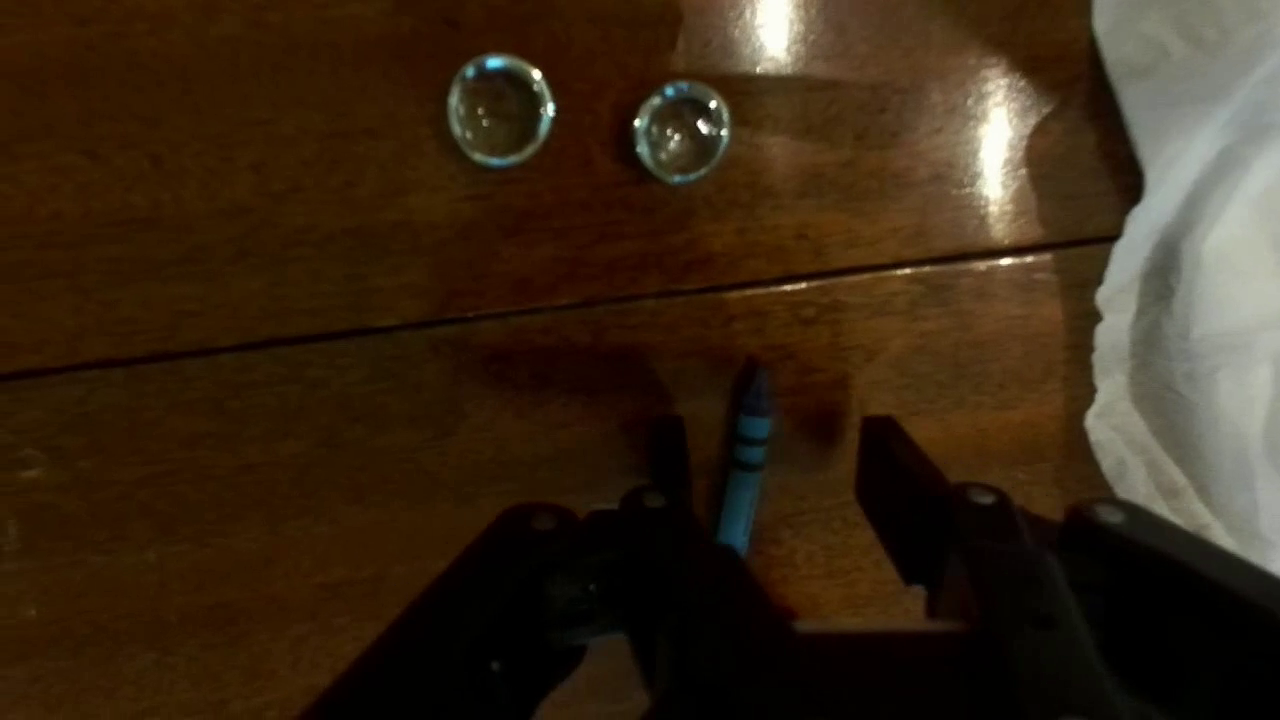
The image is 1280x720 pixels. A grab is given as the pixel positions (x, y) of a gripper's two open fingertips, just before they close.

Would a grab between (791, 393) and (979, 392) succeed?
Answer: No

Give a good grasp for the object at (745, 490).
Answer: [[679, 452], [804, 455]]

